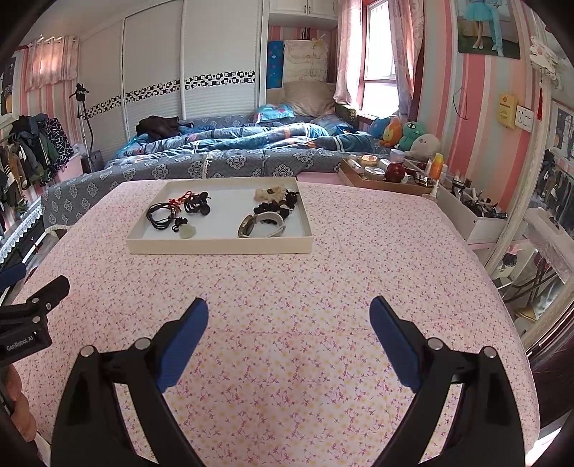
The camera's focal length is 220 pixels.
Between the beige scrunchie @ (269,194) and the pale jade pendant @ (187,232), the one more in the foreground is the pale jade pendant.
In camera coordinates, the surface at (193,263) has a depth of 33 cm.
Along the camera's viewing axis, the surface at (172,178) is 84 cm out.
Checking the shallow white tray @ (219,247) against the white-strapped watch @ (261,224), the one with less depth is the shallow white tray.
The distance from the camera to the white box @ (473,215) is 51 cm.
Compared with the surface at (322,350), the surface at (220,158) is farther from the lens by 62 cm.
